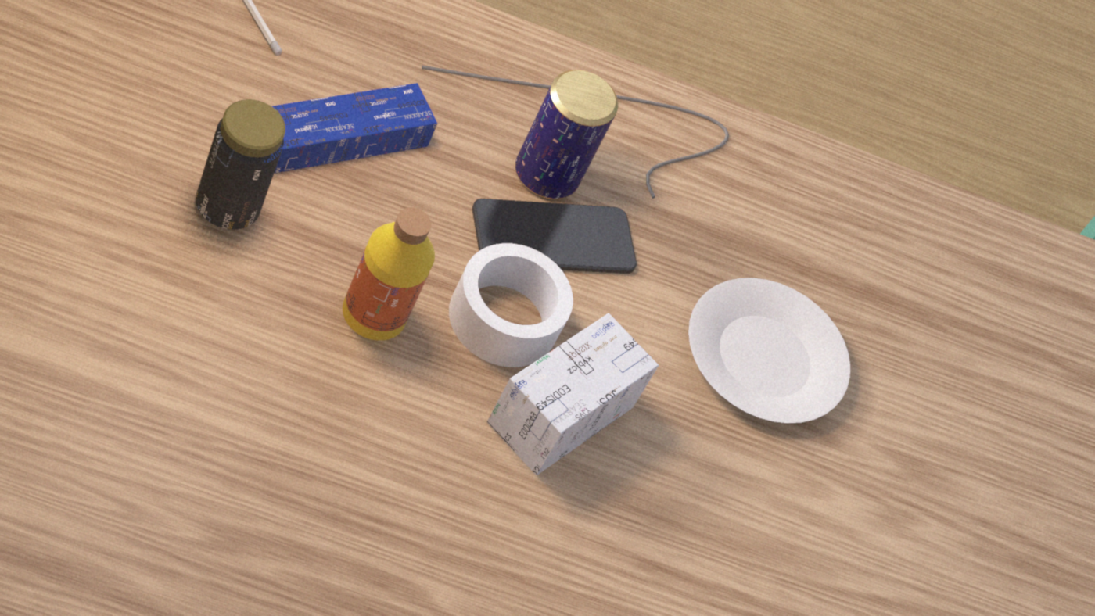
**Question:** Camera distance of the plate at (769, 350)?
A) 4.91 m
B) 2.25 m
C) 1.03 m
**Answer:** B

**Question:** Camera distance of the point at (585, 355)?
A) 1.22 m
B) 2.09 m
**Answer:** B

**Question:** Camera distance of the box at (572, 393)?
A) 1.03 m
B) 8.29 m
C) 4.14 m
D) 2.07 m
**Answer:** D

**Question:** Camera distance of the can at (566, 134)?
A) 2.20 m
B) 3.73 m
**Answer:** A

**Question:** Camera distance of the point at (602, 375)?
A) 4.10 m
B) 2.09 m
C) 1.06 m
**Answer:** B

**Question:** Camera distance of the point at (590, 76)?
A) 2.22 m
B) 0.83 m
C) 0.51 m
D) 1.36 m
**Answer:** A

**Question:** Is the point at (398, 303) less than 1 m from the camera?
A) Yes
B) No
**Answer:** B

